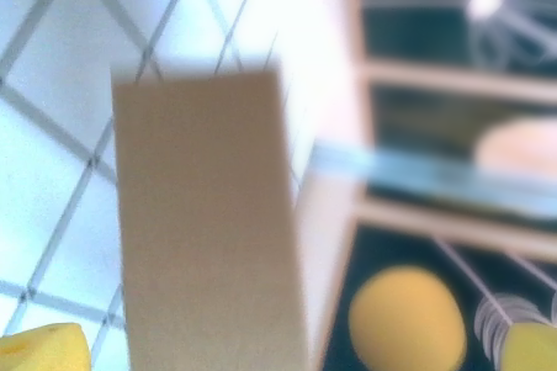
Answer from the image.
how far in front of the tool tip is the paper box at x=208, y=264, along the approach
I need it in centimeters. Around 4.9 cm
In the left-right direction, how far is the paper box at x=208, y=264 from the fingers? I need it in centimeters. Left by 2.5 cm
